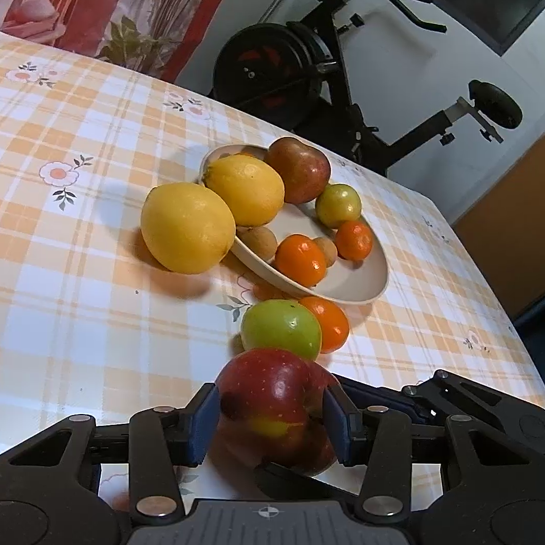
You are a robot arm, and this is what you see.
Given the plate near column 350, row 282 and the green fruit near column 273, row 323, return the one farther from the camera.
plate
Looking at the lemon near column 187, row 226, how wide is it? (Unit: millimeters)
58
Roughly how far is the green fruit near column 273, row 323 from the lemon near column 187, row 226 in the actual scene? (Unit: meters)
0.073
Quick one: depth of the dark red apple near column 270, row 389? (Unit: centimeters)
14.2
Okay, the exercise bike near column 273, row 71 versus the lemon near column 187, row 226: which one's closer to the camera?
lemon
